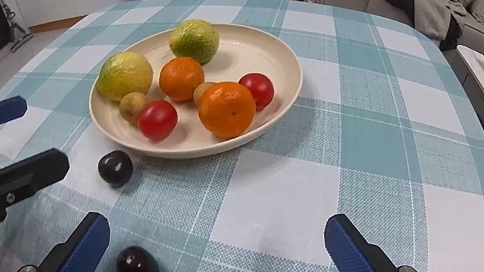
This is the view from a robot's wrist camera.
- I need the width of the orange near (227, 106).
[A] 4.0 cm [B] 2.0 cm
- A
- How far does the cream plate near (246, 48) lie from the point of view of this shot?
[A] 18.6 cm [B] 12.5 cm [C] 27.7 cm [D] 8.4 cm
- C
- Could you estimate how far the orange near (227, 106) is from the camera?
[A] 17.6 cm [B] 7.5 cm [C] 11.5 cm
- A
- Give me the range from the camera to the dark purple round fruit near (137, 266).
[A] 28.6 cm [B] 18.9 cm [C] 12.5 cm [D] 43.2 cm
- C
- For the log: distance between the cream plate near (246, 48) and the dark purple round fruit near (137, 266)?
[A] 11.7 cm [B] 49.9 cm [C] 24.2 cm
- C
